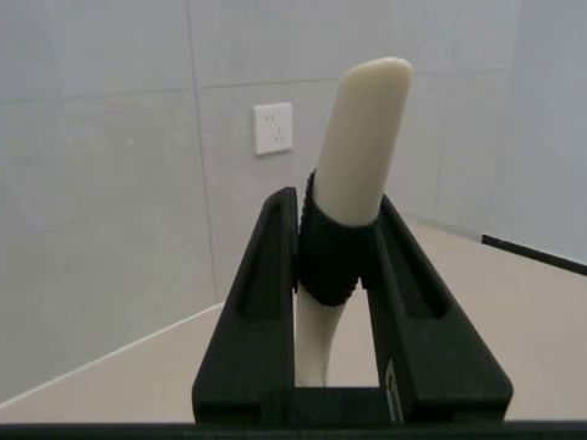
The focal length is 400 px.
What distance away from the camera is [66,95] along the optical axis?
0.50 m

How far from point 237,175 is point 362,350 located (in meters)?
0.38

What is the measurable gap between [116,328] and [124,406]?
0.12 meters

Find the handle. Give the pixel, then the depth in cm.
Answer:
(361, 115), 8.4 cm

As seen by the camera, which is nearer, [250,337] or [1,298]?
[250,337]

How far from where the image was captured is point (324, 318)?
0.11 meters

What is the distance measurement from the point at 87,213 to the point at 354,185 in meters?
0.55

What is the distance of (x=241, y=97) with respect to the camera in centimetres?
68.7

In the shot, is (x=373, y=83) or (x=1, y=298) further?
(x=1, y=298)

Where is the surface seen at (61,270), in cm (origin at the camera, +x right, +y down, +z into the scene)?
(-31.8, 7.0, 55.0)

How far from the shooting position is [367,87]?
0.08 m

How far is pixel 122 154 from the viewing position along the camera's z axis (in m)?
0.57

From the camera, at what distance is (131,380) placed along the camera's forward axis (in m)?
0.60

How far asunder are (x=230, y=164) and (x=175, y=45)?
0.684ft

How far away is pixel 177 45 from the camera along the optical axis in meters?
0.59

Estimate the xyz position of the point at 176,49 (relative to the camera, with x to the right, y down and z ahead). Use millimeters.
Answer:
(-170, -249, 586)

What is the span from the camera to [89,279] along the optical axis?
57.9cm

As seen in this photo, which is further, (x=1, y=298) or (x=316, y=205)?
(x=1, y=298)
